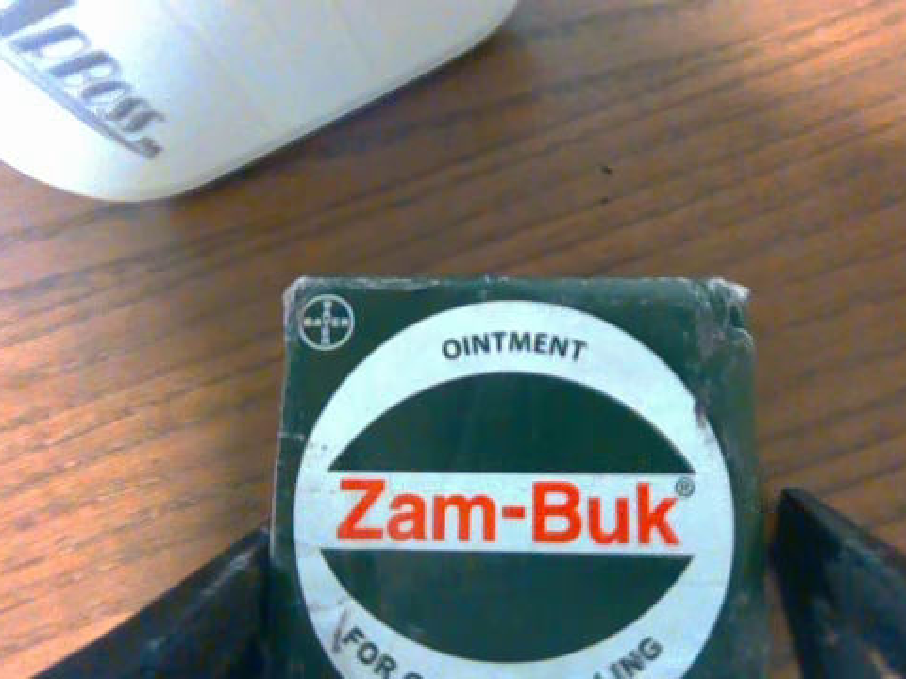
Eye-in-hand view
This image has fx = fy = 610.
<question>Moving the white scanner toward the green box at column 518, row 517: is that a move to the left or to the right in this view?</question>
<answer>Right</answer>
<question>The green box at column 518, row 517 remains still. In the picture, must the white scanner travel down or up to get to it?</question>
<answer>Down</answer>
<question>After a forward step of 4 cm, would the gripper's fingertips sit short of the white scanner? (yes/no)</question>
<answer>No</answer>
